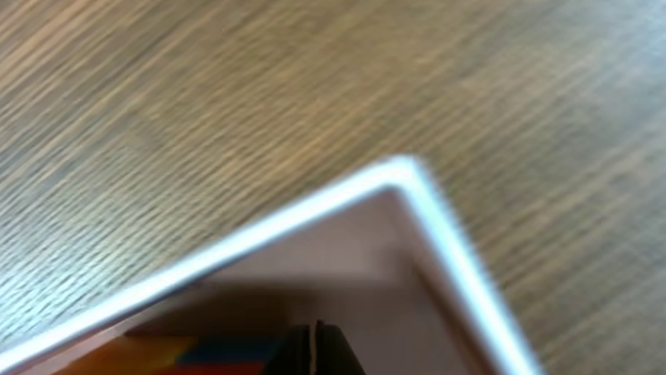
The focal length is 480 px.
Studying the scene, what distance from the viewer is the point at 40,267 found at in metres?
0.139

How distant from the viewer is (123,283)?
13.7cm

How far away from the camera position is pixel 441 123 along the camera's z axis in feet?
0.433

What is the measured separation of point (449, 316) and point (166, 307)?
0.079 m

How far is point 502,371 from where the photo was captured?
0.129 metres

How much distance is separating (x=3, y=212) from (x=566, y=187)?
0.162m

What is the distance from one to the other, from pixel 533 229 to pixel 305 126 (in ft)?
0.221

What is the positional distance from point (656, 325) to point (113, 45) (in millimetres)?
169

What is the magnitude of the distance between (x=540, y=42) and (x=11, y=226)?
16.1 cm

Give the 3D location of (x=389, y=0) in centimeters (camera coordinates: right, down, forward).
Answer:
(1.6, -5.2, 13.4)

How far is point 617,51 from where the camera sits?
0.129 m

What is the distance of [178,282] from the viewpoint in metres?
0.136

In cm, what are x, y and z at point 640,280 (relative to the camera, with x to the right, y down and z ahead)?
(8.0, 2.4, 12.7)

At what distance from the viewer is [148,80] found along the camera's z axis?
0.454ft

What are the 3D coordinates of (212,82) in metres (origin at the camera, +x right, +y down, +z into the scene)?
(-0.035, -0.030, 0.137)

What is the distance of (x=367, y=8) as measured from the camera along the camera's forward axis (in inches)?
5.28

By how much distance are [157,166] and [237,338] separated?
5.4 centimetres

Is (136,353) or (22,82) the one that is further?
(22,82)

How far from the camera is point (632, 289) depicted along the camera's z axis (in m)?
0.127
